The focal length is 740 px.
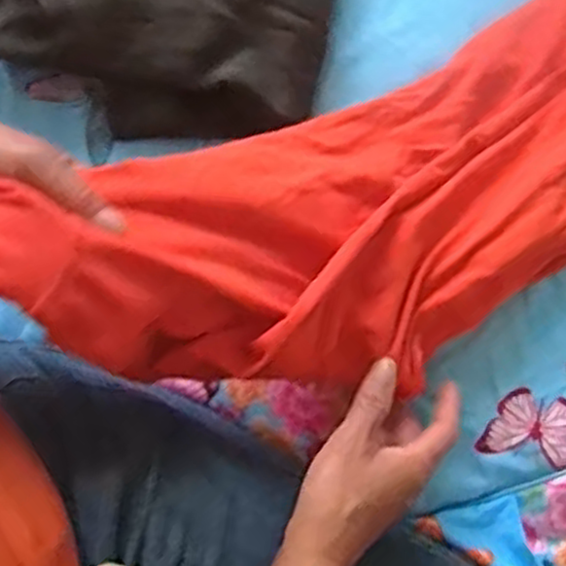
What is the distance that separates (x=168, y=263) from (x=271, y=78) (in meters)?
0.199

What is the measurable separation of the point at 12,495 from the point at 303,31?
1.200ft

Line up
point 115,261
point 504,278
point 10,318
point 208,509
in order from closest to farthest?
1. point 115,261
2. point 208,509
3. point 504,278
4. point 10,318

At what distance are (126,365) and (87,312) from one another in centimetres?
5.3

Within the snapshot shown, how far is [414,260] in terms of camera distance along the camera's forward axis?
1.613 feet

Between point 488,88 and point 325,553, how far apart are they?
0.345m

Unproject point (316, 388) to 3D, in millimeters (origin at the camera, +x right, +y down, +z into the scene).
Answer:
(25, 76, 547)

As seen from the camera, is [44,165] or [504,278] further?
[504,278]

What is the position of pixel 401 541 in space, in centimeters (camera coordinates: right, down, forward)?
(7.8, 16.8, 49.6)

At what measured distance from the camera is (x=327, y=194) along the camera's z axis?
482mm

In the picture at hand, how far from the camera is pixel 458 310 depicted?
1.650 feet

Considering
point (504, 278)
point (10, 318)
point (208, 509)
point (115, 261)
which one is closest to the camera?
point (115, 261)

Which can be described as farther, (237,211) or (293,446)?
(293,446)

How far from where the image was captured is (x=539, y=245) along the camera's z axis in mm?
502

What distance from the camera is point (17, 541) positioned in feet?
1.244

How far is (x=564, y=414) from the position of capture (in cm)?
53.5

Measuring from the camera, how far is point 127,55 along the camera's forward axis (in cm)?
53.0

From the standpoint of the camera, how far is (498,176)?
0.516 m

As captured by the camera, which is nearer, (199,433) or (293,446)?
(199,433)

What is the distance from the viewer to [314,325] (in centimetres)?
47.4

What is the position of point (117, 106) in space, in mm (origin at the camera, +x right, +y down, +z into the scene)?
(-121, -129, 538)

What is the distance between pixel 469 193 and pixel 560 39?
15.2 cm

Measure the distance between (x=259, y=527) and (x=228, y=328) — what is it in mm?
120
